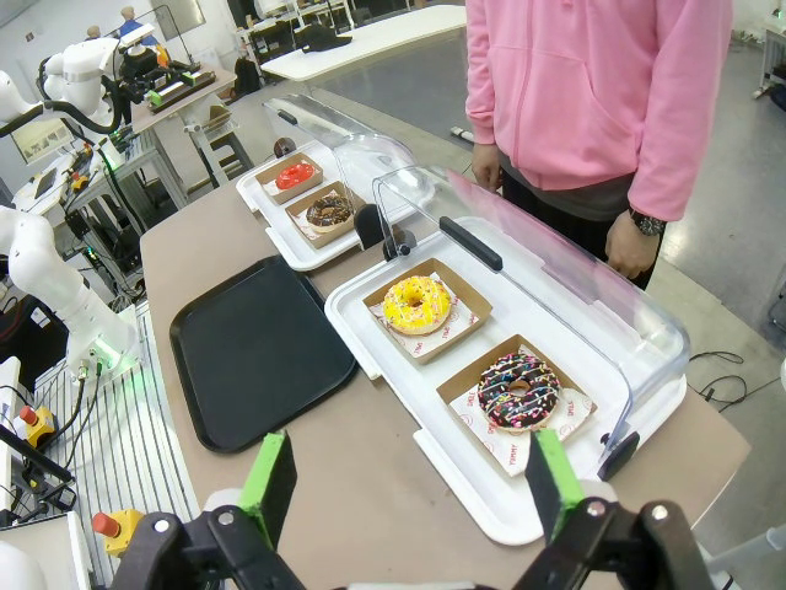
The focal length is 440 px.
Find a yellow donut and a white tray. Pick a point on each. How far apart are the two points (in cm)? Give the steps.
Yellow donut: at (415, 306), depth ≈ 61.6 cm
White tray: at (498, 498), depth ≈ 43.2 cm
Offset in the image plane ≈ 21.8 cm
Depth offset = 61.6 - 43.2 = 18.4 cm
Total distance = √(offset in the image plane² + depth offset²) = √(21.8² + 18.4²) = 28.5 cm
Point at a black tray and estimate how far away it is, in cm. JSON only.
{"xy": [260, 355], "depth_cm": 65.7}
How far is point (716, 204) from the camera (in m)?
1.713
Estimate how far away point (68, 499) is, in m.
0.674
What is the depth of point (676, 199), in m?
0.476
